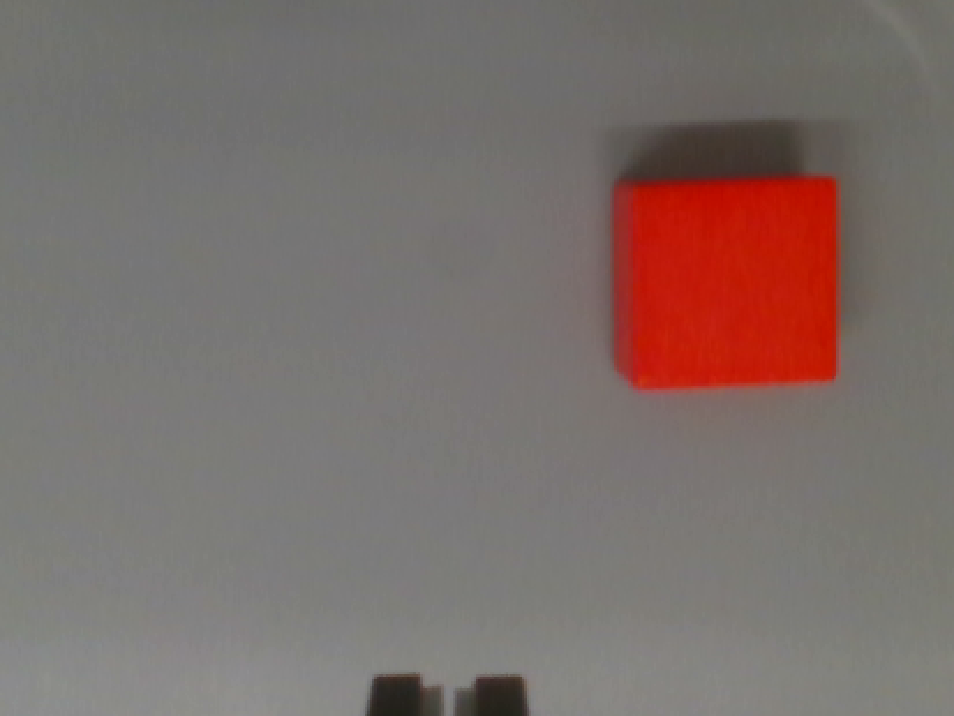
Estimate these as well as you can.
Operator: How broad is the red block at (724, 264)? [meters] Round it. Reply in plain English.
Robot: The true width of the red block at (724, 264) is 0.05 m.
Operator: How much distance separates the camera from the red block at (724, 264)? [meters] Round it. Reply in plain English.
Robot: The camera sees the red block at (724, 264) at a depth of 0.30 m.
